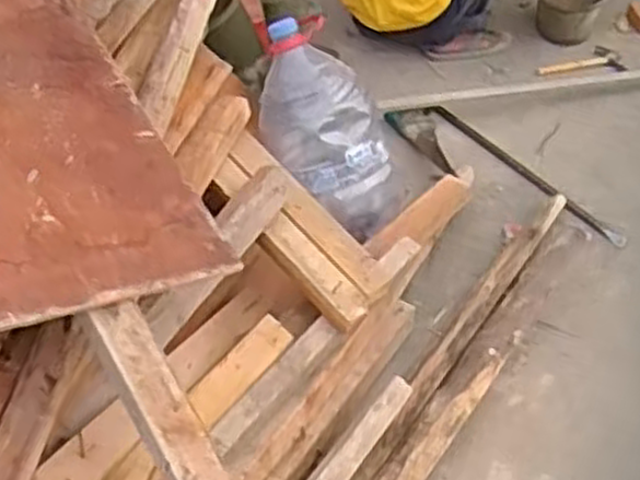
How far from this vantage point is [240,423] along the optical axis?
1.391 metres

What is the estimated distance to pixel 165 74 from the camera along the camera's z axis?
5.411ft

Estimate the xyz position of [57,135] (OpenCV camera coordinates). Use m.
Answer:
(-0.388, -0.155, 1.285)

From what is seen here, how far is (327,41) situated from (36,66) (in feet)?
5.035

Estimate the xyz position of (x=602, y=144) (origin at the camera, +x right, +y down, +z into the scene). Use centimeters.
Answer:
(81.1, -27.2, 237.5)

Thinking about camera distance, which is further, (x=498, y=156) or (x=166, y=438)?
(x=498, y=156)

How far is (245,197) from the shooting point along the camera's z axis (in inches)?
61.50

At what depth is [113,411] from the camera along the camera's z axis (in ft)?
4.232

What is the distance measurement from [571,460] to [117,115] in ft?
3.493

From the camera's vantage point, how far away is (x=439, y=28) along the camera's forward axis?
2754 mm

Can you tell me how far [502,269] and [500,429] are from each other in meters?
0.389

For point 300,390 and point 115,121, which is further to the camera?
point 300,390

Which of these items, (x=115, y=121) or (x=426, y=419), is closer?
(x=115, y=121)

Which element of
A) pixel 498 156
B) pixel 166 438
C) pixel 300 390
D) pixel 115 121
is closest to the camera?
pixel 166 438

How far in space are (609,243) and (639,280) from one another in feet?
0.463

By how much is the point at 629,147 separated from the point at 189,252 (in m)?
1.579

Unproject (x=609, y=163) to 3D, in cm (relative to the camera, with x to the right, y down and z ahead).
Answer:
(81.4, -21.4, 231.9)

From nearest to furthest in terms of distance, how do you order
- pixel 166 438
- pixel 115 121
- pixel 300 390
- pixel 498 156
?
1. pixel 166 438
2. pixel 115 121
3. pixel 300 390
4. pixel 498 156

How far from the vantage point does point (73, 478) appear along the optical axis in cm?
118.5

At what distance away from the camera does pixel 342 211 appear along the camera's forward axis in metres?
1.922

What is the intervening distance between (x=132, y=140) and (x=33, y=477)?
0.512m

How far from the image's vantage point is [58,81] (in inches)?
53.37

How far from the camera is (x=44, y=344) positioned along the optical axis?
1237 millimetres
